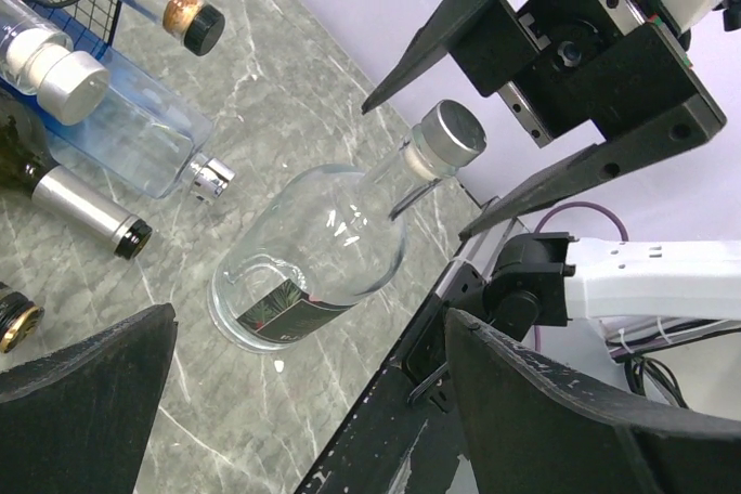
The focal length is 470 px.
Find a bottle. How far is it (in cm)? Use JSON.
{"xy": [317, 254], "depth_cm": 28.1}
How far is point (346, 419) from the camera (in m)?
0.403
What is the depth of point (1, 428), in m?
0.070
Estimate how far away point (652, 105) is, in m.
0.226
